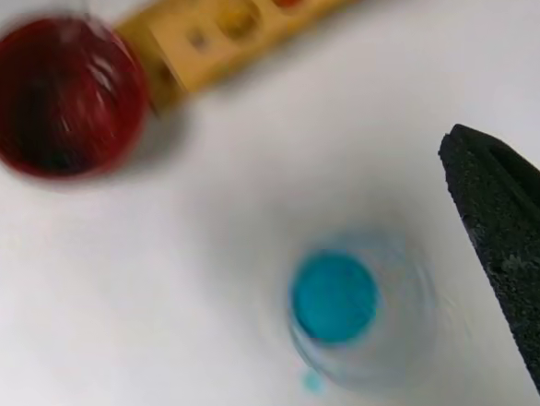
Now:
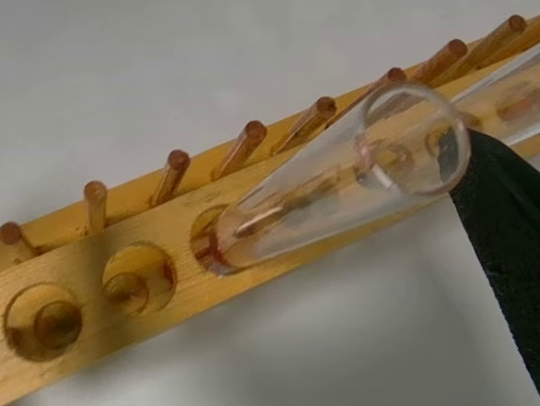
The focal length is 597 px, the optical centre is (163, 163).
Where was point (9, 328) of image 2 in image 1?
[217, 24]
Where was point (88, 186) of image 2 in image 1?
out of view
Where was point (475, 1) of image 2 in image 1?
out of view
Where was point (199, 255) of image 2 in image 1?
out of view
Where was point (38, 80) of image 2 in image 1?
out of view
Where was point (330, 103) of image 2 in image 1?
out of view
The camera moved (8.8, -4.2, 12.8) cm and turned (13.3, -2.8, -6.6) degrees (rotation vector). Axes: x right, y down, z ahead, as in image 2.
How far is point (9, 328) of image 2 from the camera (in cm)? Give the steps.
Match in image 1: (217, 24)
Lens distortion: small
Corrected for the turn = (217, 24) rotated by (-13.3, 2.8, 6.6) degrees = (252, 173)
Parallax in x = 252 - 9 = 243 px
Pixels from centre = 252 - 163 = 89 px
Depth = (focal length · move right - pixels from centre · move ahead) / parallax = (597 · 8.8 - 89 · 12.8) / 243 = (5253.6 - 1139.2) / 243 = 4114.4 / 243 = 16.9 cm
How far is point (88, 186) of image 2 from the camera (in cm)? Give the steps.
Match in image 1: out of view, so can't triangulate
Depth ≈ 19.4 cm
